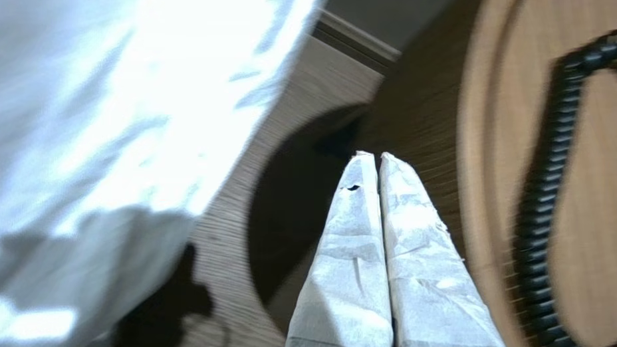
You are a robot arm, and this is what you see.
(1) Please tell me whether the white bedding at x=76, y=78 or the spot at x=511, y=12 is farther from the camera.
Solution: The more distant is the spot at x=511, y=12.
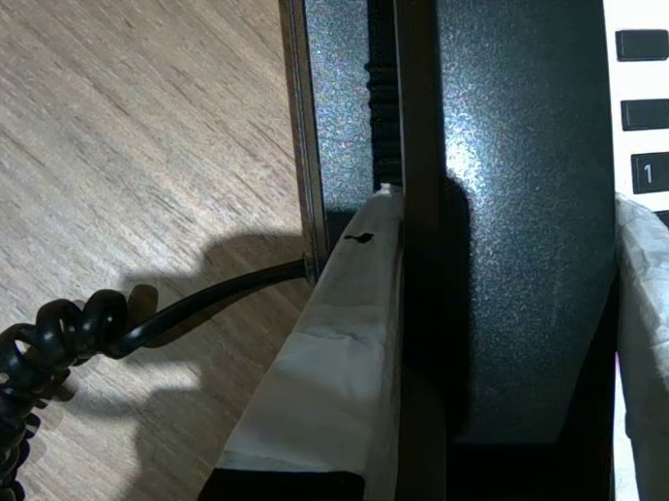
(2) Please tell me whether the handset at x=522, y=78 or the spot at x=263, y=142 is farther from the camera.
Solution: The more distant is the spot at x=263, y=142.
